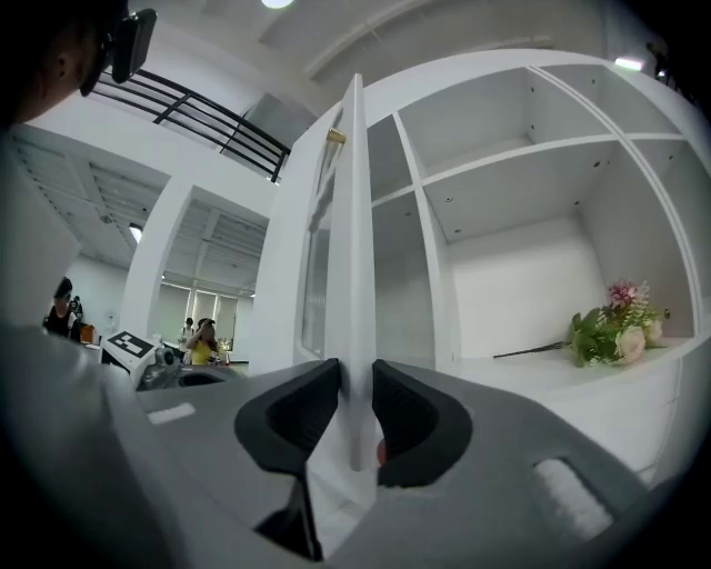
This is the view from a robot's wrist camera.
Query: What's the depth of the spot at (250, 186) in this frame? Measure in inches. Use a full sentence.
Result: The distance between the lens and the spot at (250, 186) is 51.8 in.
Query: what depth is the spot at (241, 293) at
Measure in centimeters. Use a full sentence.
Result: The depth of the spot at (241, 293) is 512.8 cm.
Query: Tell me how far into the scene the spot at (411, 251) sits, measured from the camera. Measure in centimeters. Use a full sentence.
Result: The z-distance from the camera to the spot at (411, 251) is 47.2 cm.
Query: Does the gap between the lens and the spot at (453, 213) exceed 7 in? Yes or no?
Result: Yes
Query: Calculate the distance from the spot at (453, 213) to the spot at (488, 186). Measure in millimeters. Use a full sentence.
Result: In the real scene, the spot at (453, 213) and the spot at (488, 186) are separated by 87 mm, point to point.
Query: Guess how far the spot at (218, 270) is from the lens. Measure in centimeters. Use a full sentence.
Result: The range from the camera to the spot at (218, 270) is 317.2 cm.
